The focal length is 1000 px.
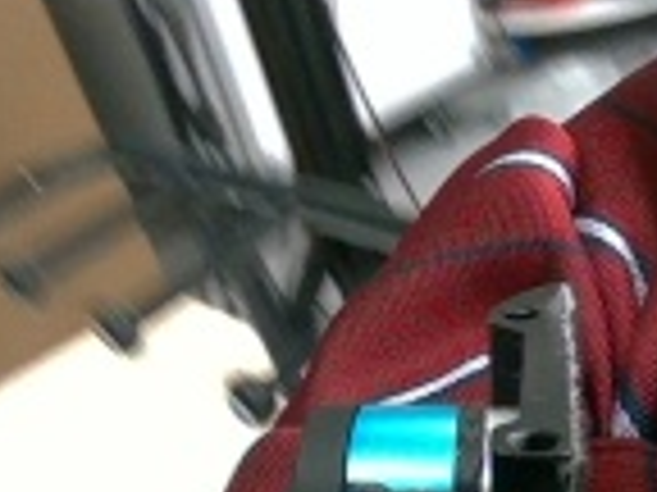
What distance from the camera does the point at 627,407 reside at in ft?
0.372

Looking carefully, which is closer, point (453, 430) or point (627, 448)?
point (453, 430)

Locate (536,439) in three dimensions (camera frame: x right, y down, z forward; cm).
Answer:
(1.7, 1.6, 7.8)

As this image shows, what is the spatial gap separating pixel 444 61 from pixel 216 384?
1.981 m

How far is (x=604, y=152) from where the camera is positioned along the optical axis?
0.148 metres

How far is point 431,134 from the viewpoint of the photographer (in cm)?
245.9

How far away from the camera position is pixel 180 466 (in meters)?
0.479

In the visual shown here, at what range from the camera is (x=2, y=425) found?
566mm

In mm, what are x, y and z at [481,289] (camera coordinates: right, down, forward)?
(20, 6, 128)

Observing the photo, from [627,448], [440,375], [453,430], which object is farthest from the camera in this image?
[440,375]

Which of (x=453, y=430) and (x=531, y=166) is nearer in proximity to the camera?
(x=453, y=430)

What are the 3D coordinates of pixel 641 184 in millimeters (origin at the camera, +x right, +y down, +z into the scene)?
(45, -9, 139)

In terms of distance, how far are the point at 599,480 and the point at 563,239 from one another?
0.034 meters

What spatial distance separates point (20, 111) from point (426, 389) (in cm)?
187.0

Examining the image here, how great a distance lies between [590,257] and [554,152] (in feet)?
0.079

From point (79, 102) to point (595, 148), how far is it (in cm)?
189.8

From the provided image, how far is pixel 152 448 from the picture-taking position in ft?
1.637

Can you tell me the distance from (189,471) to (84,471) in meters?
0.058

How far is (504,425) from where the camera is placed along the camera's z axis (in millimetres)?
80

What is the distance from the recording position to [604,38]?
9.120ft

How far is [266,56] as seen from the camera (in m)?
1.351

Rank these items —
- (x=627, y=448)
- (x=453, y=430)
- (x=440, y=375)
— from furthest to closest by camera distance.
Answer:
(x=440, y=375) → (x=627, y=448) → (x=453, y=430)
